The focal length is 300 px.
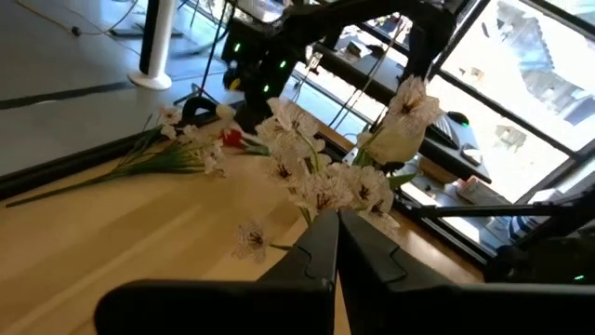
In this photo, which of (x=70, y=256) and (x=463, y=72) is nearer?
(x=70, y=256)

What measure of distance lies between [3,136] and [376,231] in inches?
76.23

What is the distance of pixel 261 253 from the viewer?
47.2 cm

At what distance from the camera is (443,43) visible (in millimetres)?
527

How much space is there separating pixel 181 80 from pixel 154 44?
1.345 feet

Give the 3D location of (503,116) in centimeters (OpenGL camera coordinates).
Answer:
(218.6, 58.0, -321.2)

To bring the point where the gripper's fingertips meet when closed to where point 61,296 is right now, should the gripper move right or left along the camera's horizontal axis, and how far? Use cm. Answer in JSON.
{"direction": "left", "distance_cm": 26.4}

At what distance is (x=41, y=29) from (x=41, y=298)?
107.07 inches

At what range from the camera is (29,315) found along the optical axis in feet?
0.967

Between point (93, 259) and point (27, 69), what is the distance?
2137 millimetres

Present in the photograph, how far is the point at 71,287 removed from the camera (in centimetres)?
32.7

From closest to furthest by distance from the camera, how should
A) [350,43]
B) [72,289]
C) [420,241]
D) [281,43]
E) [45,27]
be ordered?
[72,289] < [281,43] < [420,241] < [350,43] < [45,27]

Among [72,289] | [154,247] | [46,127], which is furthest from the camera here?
[46,127]

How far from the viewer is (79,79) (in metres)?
1.948

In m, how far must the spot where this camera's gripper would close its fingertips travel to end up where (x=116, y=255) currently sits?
0.366

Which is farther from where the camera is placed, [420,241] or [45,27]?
[45,27]

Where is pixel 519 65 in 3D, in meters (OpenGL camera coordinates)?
(2.223, 1.067, -3.026)

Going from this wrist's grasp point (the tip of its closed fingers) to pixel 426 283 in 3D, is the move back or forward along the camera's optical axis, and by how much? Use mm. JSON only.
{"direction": "back", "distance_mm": 51}

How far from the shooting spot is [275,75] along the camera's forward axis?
0.542 metres

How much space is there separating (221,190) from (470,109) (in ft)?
11.588

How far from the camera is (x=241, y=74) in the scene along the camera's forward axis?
1.796 ft

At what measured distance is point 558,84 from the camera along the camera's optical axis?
293.5cm

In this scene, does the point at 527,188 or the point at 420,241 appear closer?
the point at 420,241

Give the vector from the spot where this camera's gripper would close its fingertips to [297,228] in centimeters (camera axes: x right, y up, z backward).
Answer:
(-1.6, -8.6, -44.0)

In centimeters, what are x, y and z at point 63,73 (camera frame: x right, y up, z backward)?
(-152.5, 62.2, -191.8)

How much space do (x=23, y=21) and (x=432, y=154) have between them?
287.2cm

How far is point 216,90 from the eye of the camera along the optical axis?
2.642m
